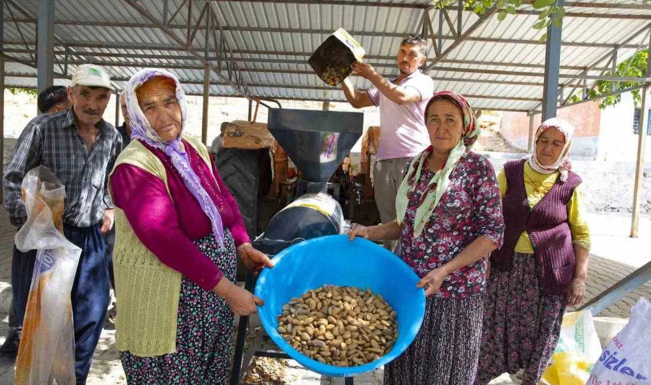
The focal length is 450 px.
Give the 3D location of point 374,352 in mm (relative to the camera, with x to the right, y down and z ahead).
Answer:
(172, 563, 1583)

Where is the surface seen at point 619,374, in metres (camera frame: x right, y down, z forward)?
(0.91, 0.56, 1.39)

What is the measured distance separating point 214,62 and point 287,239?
31.1 ft

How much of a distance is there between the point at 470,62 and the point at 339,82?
7204mm

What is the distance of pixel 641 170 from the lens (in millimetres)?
7730

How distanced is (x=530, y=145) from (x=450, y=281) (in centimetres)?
1362

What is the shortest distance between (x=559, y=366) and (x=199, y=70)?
10328 millimetres

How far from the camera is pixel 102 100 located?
2.35 metres

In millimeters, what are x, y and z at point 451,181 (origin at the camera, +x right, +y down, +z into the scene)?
(498, -43, 1774)

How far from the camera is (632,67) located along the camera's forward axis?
10.2m

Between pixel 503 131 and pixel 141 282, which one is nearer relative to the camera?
pixel 141 282

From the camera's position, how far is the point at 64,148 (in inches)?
88.9

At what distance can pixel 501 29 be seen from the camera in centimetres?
812

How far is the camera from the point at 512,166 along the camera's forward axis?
99.7 inches

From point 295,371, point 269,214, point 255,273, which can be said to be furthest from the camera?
point 269,214

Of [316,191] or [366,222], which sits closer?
[316,191]

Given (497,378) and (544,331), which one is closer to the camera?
(544,331)

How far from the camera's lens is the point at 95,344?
2.31m

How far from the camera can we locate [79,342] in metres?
2.23

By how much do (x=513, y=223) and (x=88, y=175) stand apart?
7.37ft

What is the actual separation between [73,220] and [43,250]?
0.30 meters

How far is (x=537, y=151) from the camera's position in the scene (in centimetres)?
241

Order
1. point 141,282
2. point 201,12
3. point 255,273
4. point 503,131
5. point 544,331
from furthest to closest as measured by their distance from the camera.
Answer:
point 503,131, point 201,12, point 544,331, point 255,273, point 141,282
